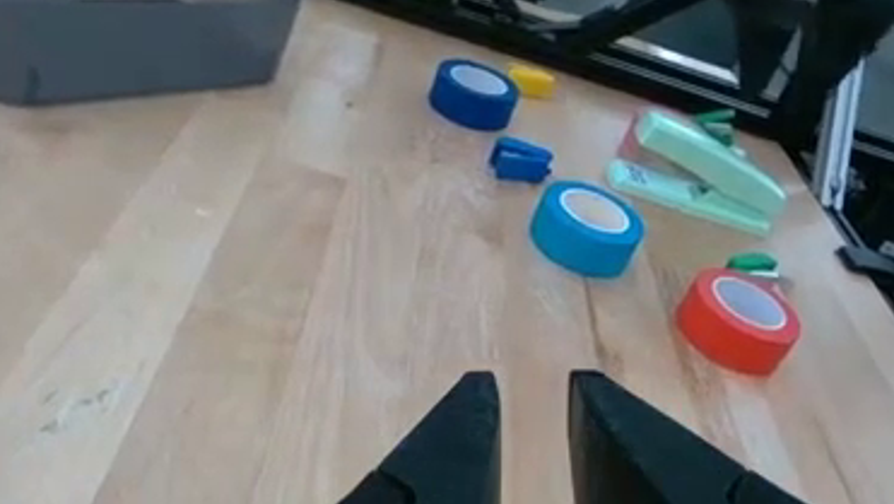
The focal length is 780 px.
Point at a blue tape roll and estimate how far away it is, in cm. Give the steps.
Location: (586, 227)
Opposite edges: (538, 206), (633, 253)
Apparent span = √((633 - 538)² + (253 - 206)²) = 106 px
Real span ≈ 5.9 cm
Depth = focal length × real span / apparent span = 780 × 5.9 / 106 = 43.4 cm
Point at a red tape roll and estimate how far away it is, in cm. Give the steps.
Location: (736, 321)
Opposite edges: (688, 293), (789, 350)
Apparent span = √((789 - 688)² + (350 - 293)²) = 116 px
Real span ≈ 5.8 cm
Depth = focal length × real span / apparent span = 780 × 5.8 / 116 = 39.0 cm
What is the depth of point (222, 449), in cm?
27.4
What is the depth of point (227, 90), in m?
0.479
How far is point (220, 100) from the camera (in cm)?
46.5
